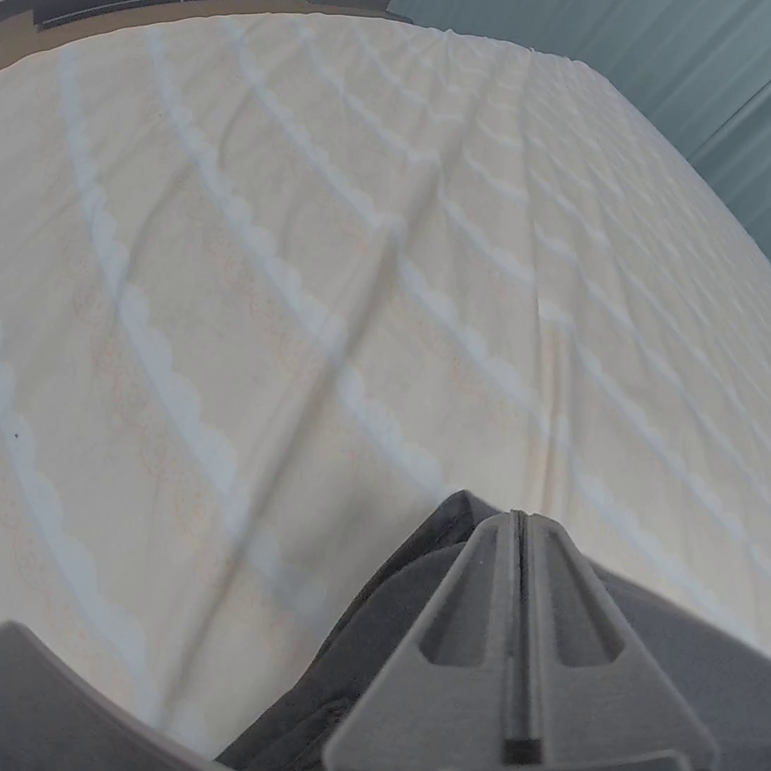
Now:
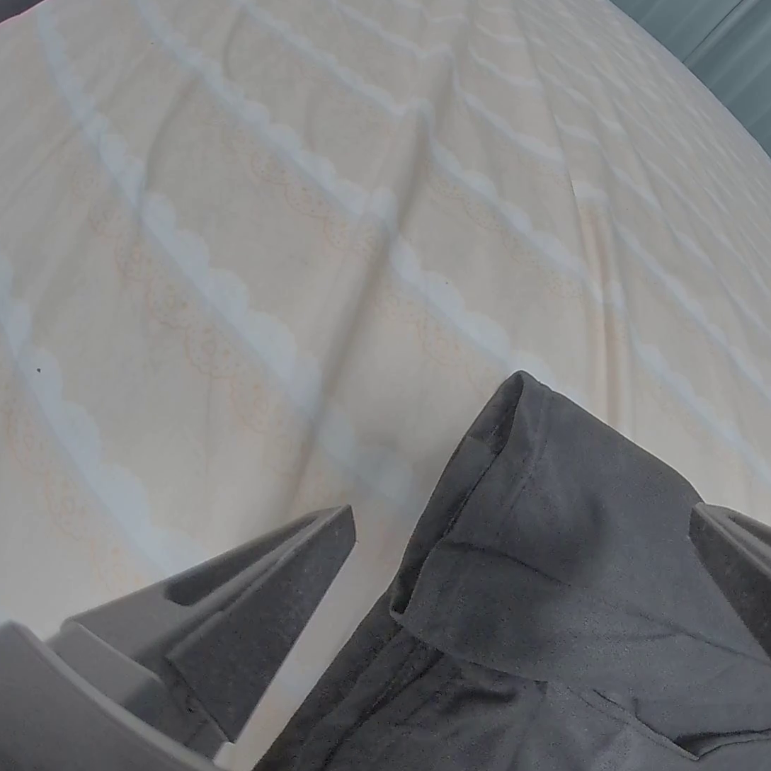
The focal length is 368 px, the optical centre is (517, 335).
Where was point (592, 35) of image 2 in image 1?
[596, 134]
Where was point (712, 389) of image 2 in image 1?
[660, 521]
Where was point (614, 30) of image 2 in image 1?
[620, 127]
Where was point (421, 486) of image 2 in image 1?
[334, 607]
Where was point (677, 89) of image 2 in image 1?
[676, 190]
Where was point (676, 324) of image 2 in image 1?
[629, 454]
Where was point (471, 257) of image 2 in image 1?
[418, 385]
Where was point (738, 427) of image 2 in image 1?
[684, 559]
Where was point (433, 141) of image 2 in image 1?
[403, 257]
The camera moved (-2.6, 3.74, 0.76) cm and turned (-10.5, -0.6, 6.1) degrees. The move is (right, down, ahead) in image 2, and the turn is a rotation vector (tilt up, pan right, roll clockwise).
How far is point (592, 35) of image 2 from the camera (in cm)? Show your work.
Same point in image 1: (596, 134)
Lens distortion: too large to triangulate
Estimated depth ≈ 50.5 cm
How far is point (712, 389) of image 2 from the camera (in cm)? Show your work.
Same point in image 1: (660, 521)
Lens distortion: too large to triangulate
Estimated depth ≈ 24.9 cm
